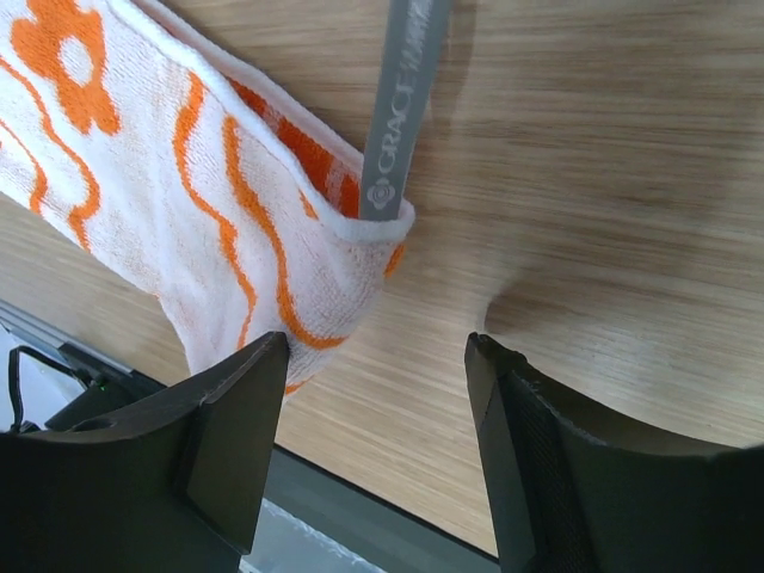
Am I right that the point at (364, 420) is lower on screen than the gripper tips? Yep
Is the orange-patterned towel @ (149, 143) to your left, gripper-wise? Yep
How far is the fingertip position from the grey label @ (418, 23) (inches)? 3.5 in
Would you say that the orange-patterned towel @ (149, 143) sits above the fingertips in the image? Yep
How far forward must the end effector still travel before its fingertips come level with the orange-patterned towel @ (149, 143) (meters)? 0.062 m
